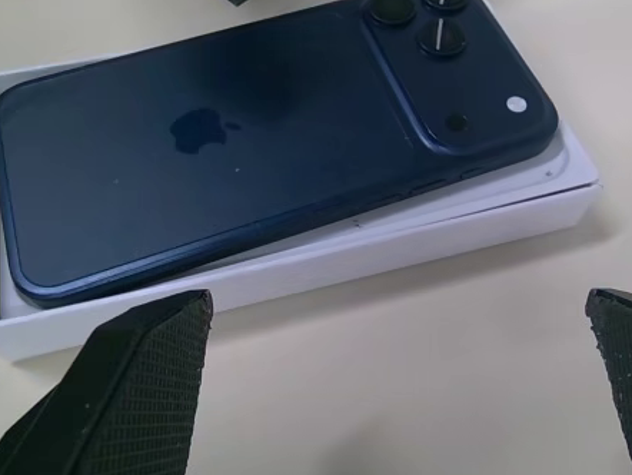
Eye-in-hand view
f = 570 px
please estimate depth for the surface at (438,385) -> Estimated at 14.7 centimetres.
nearer the camera? the surface at (435,185) or the surface at (90,411) -> The surface at (90,411) is closest.
I need to know which is nearer the camera, the white box at (332,263) or the surface at (486,19). -> The white box at (332,263) is closer.
From the surface at (432,183), how far is the white box at (332,263)? -> Just about 4.0 centimetres.
Distance of the surface at (50,193) relative to the surface at (90,411)? -> Somewhere around 12.1 centimetres.
Please report the distance between the lens and the surface at (382,312). -> That's 15.9 centimetres.
How far back from the lens is the surface at (432,183)? -> Around 17.0 centimetres.
please estimate depth for the surface at (50,193) -> 16.7 centimetres.
